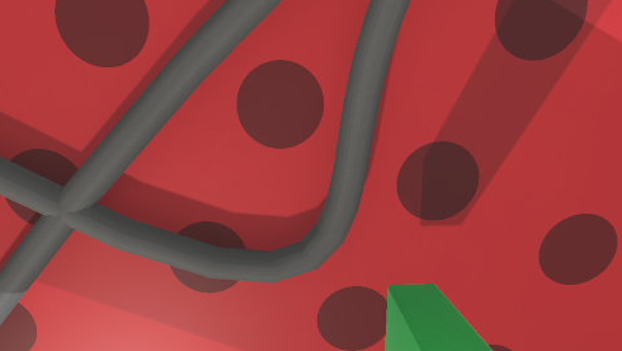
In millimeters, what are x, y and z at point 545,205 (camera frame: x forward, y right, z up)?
(101, 51, -7)

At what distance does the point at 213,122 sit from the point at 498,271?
0.236ft

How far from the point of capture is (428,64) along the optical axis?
9.1 centimetres

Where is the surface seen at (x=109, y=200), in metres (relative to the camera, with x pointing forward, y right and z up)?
(0.093, -0.043, -0.005)

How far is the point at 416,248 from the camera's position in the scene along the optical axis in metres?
0.102

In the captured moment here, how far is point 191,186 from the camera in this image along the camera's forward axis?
0.306 feet

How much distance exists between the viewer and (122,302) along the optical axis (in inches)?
3.91

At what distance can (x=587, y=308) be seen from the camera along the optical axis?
0.109 meters

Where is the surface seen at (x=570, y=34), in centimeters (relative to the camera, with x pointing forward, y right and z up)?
(9.2, 5.0, 2.7)

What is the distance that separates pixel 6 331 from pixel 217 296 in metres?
0.051

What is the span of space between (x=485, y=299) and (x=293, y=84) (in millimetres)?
67

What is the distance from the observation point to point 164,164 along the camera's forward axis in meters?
0.092

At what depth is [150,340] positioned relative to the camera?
10.2 centimetres

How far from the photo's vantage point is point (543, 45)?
3.61 inches

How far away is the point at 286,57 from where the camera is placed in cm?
8.8

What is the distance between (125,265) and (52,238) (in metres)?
0.016
